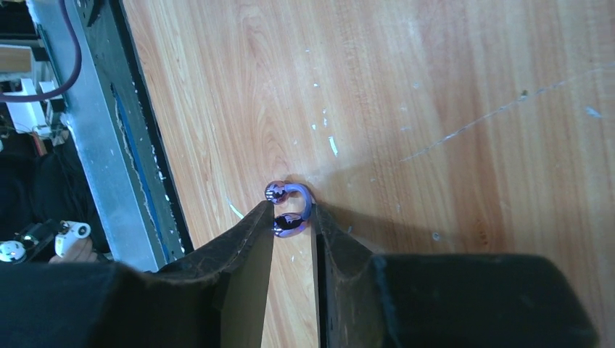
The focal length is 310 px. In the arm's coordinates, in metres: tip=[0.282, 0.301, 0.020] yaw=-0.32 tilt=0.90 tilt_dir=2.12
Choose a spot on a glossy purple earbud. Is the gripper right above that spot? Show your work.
Glossy purple earbud: pixel (291, 221)
Spot straight below the gripper: (307, 202)
Error right in the picture ≈ -0.006 m
Error up in the picture ≈ -0.010 m
Picture right, in the arm's axes = (cos(yaw), sin(yaw)) = (cos(-0.32), sin(-0.32)) = (0.949, -0.315)
Picture up, in the arm's axes = (-sin(yaw), cos(yaw)) = (0.315, 0.949)
Move = error right × picture right + error up × picture up = -0.006 × (0.949, -0.315) + (-0.010) × (0.315, 0.949) = (-0.009, -0.008) m
Goal = tip + move = (0.282, 0.301) + (-0.009, -0.008) = (0.273, 0.293) m
Length of the move = √((-0.009)² + (-0.008)²) = 0.012 m
Lined up (within 0.02 m)? 0.012 < 0.02, so yes
